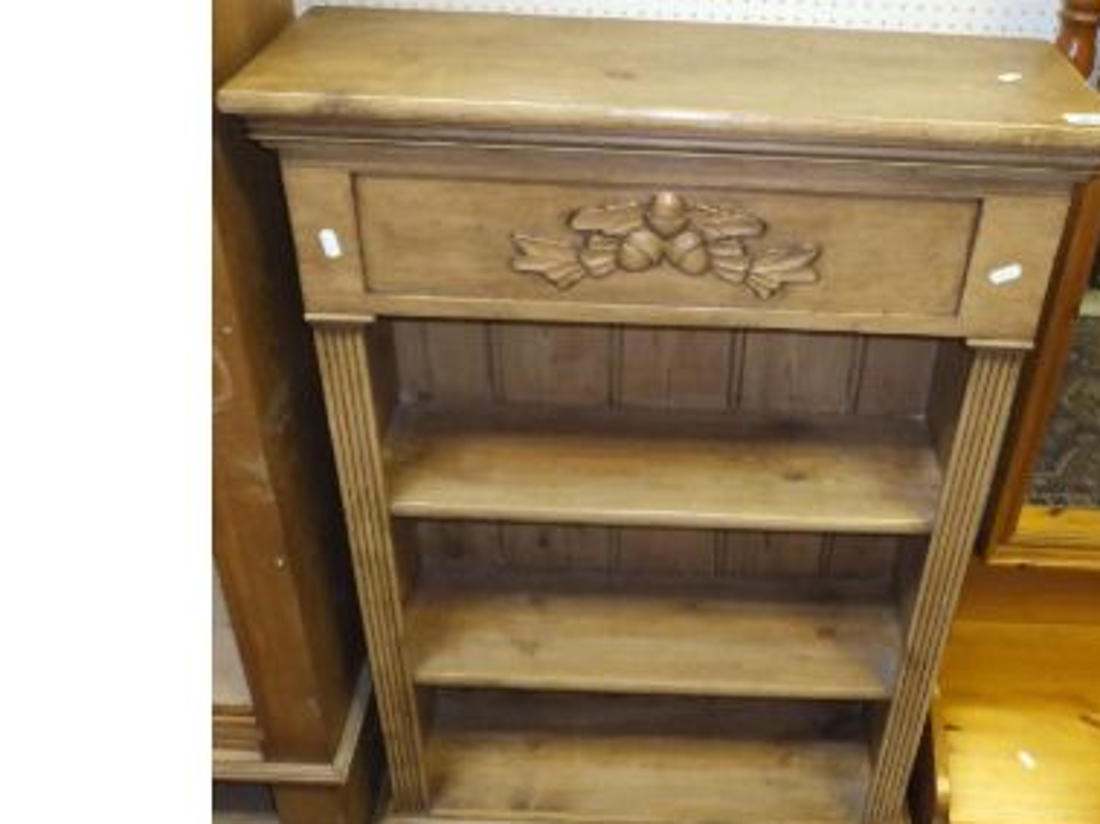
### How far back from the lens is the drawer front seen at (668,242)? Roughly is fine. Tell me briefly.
Somewhere near 127 cm.

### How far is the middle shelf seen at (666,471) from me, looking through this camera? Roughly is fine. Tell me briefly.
The depth is 152 cm.

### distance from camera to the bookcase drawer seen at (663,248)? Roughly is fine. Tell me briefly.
Around 127 cm.

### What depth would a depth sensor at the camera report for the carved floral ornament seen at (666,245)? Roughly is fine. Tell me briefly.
Somewhere near 127 cm.

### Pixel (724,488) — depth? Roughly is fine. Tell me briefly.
Somewhere near 150 cm.

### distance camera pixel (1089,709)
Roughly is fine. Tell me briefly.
Approximately 185 cm.

